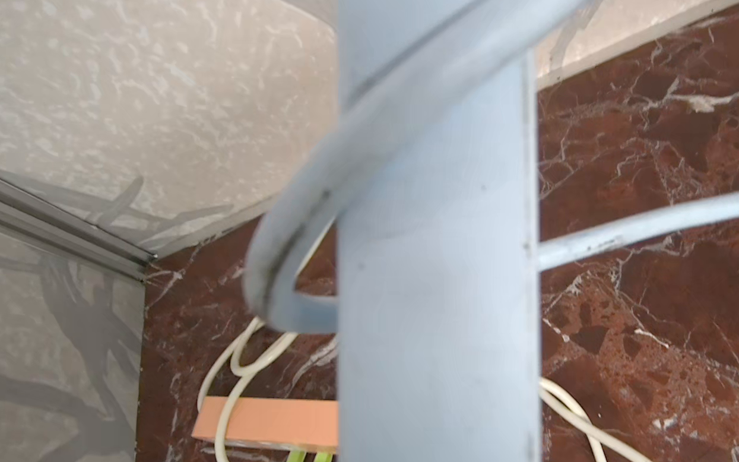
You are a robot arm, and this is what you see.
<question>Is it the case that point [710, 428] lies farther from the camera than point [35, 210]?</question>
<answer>no</answer>
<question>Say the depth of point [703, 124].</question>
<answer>Maybe 14.0 in.</answer>
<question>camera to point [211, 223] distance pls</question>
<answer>22.2 in.</answer>
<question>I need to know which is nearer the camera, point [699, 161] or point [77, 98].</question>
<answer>Pretty sure it's point [699, 161].</answer>
